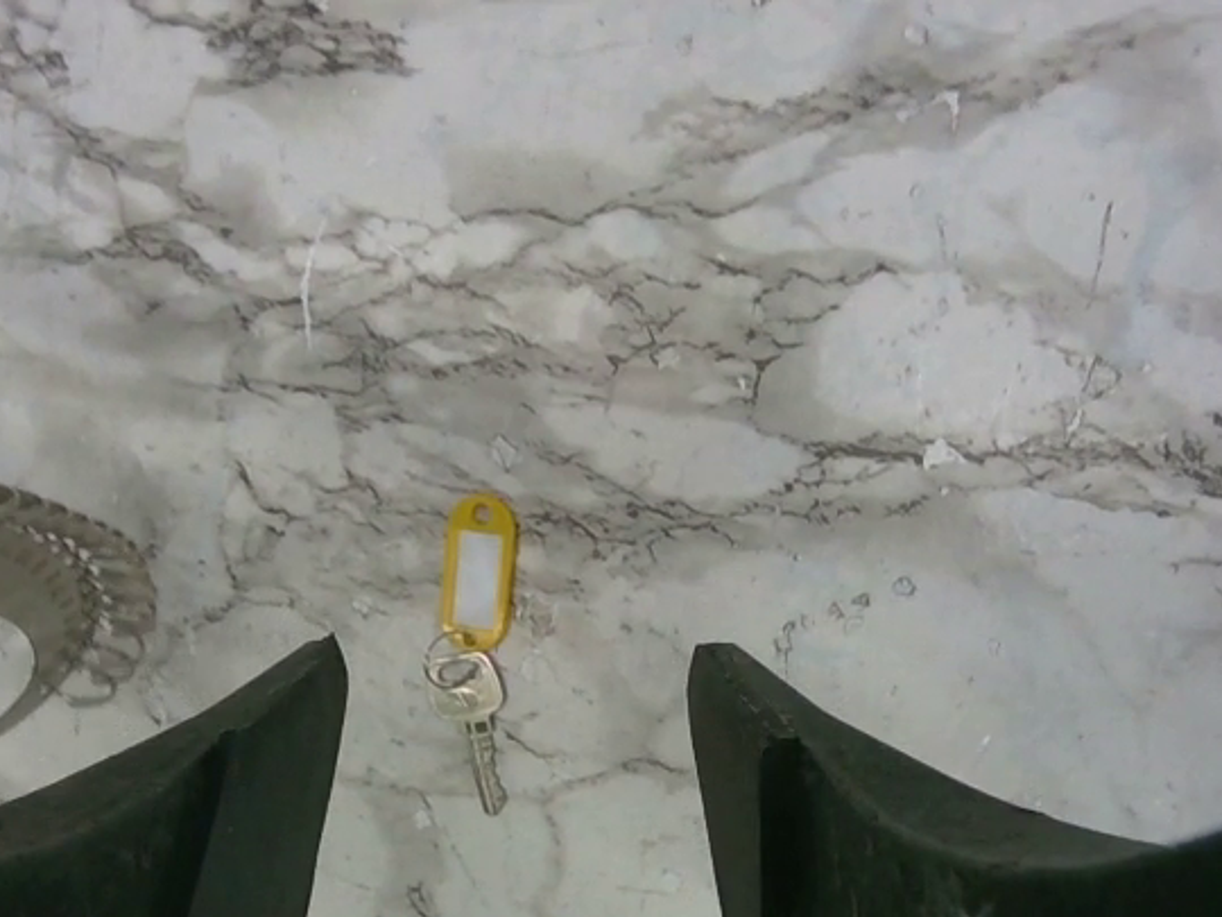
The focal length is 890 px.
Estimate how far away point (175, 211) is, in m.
0.287
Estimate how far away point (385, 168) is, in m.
0.268
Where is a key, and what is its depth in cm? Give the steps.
Pixel: (465, 680)
Endpoints: (457, 655), (497, 813)
Span in pixels = √((497 − 457)² + (813 − 655)²) = 163 px
Real span ≈ 5.2 cm
Depth = focal length × real span ÷ span in pixels = 890 × 5.2 ÷ 163 = 28.4 cm
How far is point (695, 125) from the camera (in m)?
0.244
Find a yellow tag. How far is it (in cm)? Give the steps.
Pixel: (478, 564)
Endpoints: (472, 648), (484, 494)
Span in pixels = √((484 − 472)² + (648 − 494)²) = 154 px
Real span ≈ 4.8 cm
Depth = focal length × real span ÷ span in pixels = 890 × 4.8 ÷ 154 = 27.7 cm
